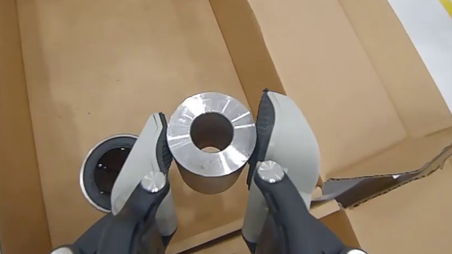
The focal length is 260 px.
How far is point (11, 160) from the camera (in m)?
0.184
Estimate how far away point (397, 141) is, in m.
0.287
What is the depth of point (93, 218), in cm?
21.5
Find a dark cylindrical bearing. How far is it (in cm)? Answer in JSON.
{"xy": [102, 166], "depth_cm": 17.0}
